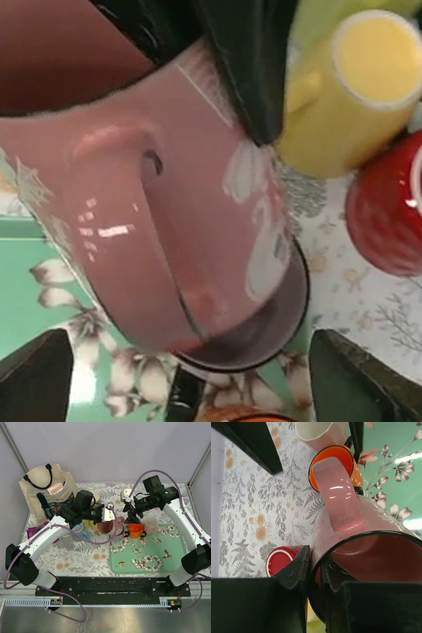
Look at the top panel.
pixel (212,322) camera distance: 187 mm
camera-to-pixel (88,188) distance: 139 mm
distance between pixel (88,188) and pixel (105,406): 275 mm
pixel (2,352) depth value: 379 mm
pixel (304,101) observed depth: 353 mm
